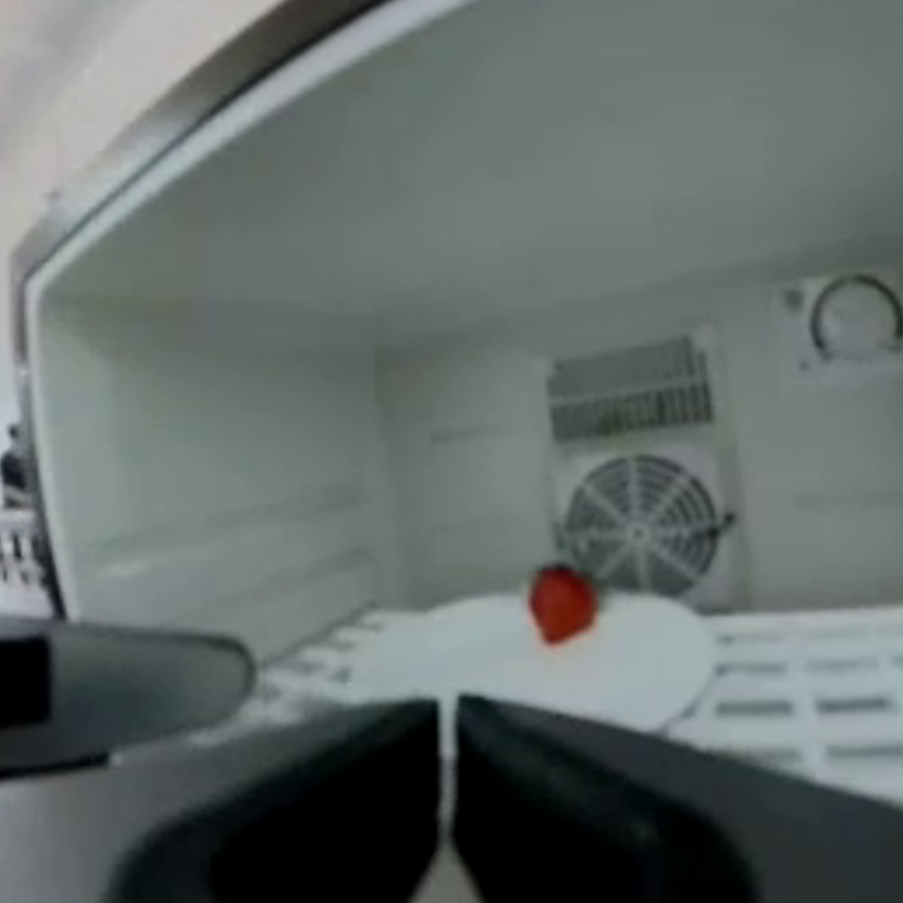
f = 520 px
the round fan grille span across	8.0 cm
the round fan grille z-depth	25.8 cm
